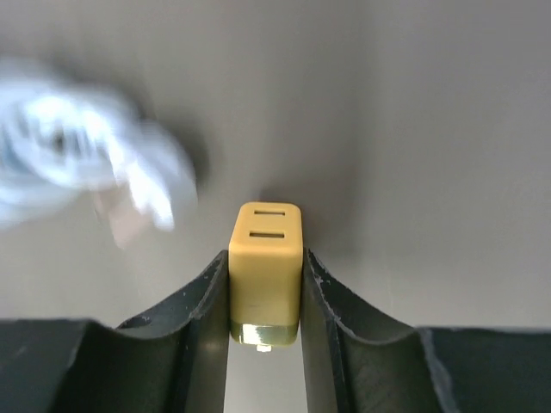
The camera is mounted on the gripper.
Depth-wise, the surface at (478, 324) exceeds the surface at (264, 277) by 1.1 inches.
The segment joining the surface at (494, 77) and the surface at (264, 277) has a length of 3.9 inches.
From the viewpoint of this photo, the surface at (430, 298) is 5.7 inches away.
Relative to the camera, the surface at (201, 194) sits at a depth of 6.4 inches.
The estimated depth of the surface at (494, 77) from the camera is 4.2 inches.
The surface at (221, 154) is at a depth of 5.9 inches.
The surface at (169, 83) has a depth from the camera of 5.7 inches.
